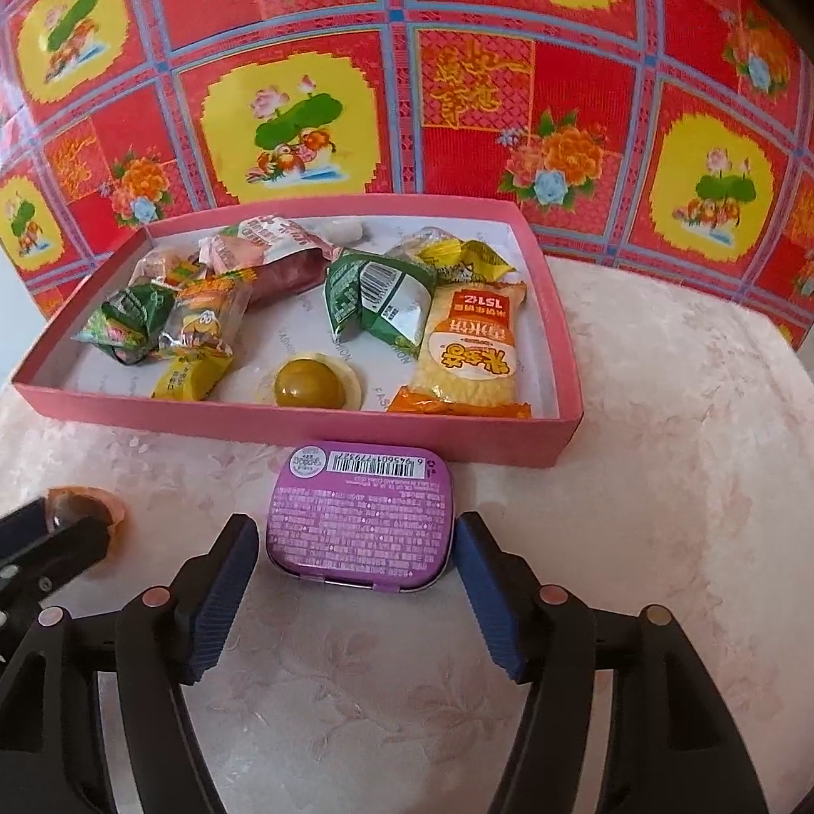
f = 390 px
How far is the pink box located at column 514, row 442 from me, looking through this camera (cm)?
~11.9 cm
Do you know how wide the purple tin located at column 364, row 515 is (cm)?
~5.6 cm
Depth check: which is nearer the camera, the purple tin located at column 364, row 515 or the pale floral cloth located at column 677, row 425?
the purple tin
